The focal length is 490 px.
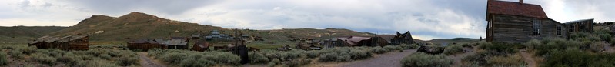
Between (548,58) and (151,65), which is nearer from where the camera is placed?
(548,58)

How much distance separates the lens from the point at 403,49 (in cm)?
2861

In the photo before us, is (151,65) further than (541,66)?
Yes

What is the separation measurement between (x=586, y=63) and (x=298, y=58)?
45.2 feet

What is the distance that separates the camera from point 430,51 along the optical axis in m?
20.8

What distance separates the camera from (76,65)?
1614 cm

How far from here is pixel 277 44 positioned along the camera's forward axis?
243 ft

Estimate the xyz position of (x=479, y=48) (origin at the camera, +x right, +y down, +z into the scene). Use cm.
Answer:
(725, 65, 2067)

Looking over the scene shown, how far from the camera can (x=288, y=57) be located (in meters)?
23.5

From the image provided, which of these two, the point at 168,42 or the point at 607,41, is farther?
the point at 168,42

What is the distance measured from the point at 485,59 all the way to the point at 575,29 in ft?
51.5

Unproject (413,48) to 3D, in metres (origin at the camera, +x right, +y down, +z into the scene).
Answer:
(6.52, 0.94, 30.17)

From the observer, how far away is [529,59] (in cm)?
1514

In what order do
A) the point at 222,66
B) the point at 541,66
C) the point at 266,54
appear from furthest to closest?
the point at 266,54 → the point at 222,66 → the point at 541,66

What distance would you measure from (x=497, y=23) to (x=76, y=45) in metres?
20.7

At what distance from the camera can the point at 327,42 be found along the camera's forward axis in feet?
156

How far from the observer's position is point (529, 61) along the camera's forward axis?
47.1 ft

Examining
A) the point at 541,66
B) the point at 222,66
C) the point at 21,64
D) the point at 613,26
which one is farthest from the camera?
the point at 613,26

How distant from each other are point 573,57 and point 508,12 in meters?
14.6

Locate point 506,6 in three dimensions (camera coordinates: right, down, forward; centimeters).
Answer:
(1035, -140, 2562)

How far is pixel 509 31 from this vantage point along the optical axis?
2519cm

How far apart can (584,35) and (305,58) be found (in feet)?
48.9

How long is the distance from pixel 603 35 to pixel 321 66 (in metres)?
15.7
